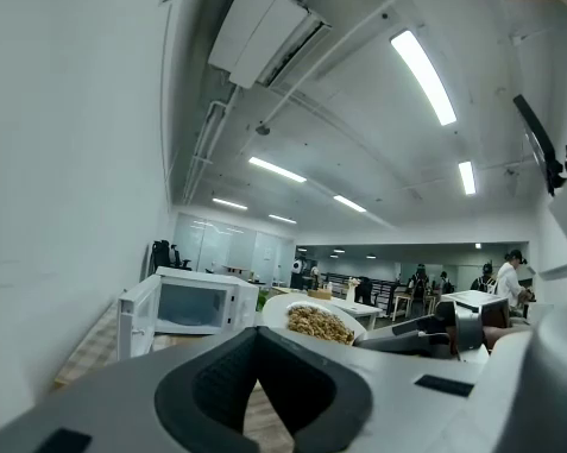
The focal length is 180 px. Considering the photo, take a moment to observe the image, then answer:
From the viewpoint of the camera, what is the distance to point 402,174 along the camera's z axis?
3698mm

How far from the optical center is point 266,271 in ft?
17.470

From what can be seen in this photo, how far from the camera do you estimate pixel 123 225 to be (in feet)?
3.024

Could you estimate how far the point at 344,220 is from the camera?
589.9 cm

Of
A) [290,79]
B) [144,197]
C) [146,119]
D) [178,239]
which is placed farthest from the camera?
[178,239]

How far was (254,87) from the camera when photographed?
2339mm

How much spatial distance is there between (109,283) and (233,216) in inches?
179.97

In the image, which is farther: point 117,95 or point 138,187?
point 138,187

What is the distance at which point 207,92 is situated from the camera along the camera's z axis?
2237 mm

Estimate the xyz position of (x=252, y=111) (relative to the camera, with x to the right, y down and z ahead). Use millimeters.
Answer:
(-473, -2011, 2835)

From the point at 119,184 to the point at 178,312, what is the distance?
0.762 meters

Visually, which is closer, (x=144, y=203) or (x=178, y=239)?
(x=144, y=203)

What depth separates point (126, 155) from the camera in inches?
28.52

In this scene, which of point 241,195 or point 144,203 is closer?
point 144,203

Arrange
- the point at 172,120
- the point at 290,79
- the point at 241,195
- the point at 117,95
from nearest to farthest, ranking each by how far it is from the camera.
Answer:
1. the point at 117,95
2. the point at 172,120
3. the point at 290,79
4. the point at 241,195

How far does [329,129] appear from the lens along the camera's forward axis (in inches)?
120.51

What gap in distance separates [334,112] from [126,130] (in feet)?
9.019

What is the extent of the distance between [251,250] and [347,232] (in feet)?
10.185

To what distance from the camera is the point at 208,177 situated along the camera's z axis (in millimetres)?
5227

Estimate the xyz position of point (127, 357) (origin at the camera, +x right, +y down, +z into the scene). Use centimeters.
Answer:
(-30.4, 26.3, 22.2)

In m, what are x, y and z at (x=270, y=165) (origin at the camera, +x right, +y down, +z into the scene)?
(-0.211, -1.064, 3.090)

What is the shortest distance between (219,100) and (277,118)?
141.4cm

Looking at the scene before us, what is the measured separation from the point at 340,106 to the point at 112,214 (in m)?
2.956
